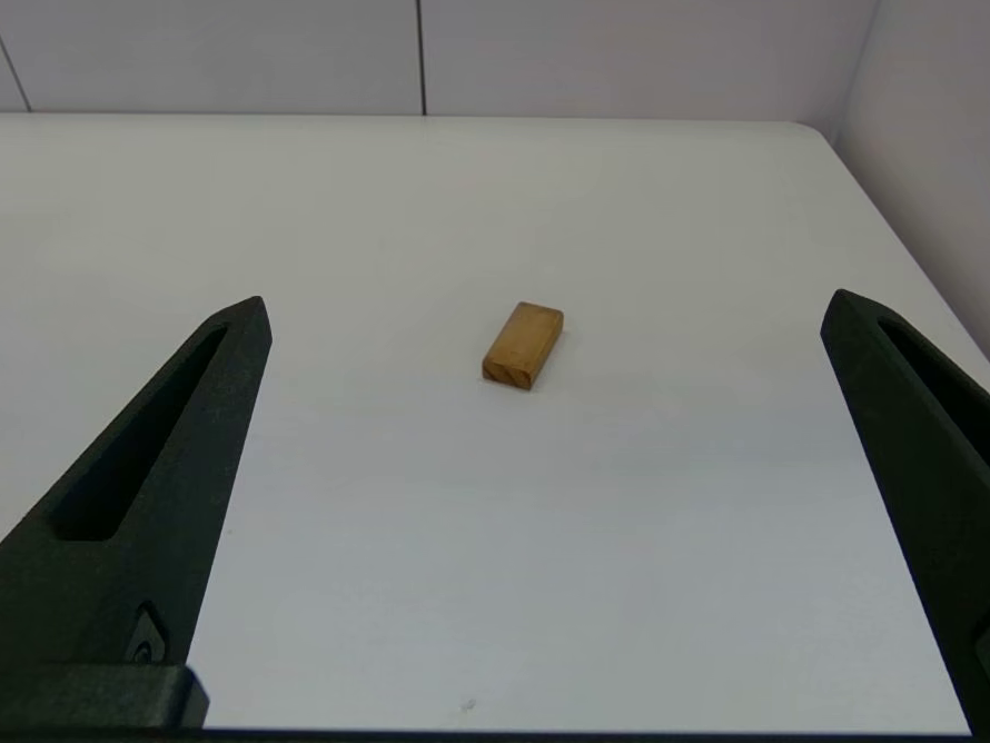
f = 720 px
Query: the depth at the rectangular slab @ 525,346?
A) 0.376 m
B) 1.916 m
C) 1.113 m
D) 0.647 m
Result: A
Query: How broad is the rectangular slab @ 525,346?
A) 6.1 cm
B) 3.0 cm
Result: B
